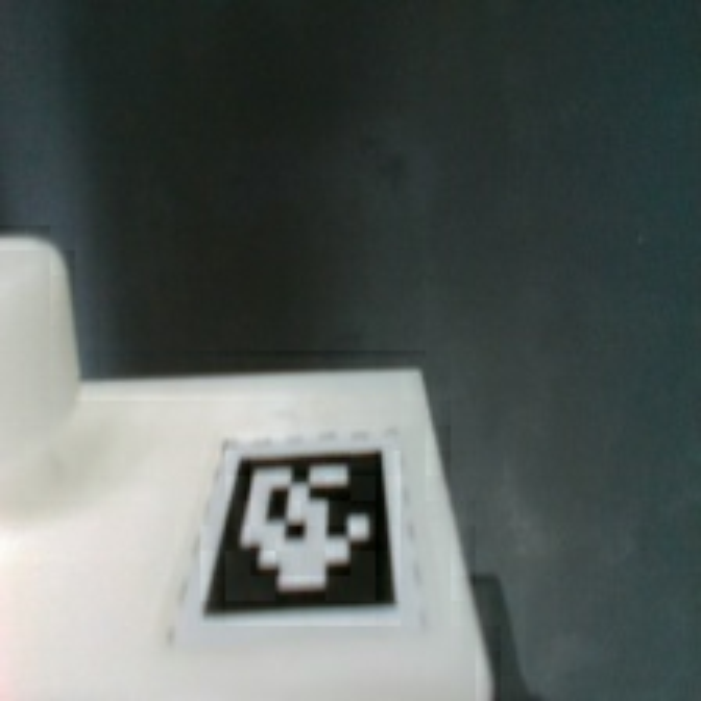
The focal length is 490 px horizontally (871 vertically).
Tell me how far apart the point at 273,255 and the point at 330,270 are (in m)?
0.016

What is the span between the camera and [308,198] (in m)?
0.140

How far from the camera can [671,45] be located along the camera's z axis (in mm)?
141

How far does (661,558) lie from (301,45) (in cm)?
15.3

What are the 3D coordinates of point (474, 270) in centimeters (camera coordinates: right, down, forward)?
(3.5, -1.3, 14.8)

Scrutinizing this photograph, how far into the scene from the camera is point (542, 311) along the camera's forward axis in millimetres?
152

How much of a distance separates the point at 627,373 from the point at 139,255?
15.0 cm

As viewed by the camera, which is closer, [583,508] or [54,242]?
[54,242]

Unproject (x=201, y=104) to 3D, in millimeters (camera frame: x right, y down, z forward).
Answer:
(-41, -36, 134)

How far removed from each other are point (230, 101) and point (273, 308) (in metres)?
0.034

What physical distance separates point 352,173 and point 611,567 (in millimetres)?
117

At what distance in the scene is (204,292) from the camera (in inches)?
5.61

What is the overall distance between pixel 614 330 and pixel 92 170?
0.510 feet

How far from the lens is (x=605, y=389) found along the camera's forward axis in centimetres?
15.8

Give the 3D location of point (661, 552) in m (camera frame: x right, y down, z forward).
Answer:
(0.105, 0.040, 0.171)

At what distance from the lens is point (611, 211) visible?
14.8 cm

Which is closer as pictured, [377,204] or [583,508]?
[377,204]

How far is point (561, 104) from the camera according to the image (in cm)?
14.1

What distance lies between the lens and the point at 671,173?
148mm

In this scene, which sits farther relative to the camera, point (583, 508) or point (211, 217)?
point (583, 508)

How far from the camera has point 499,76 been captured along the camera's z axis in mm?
139
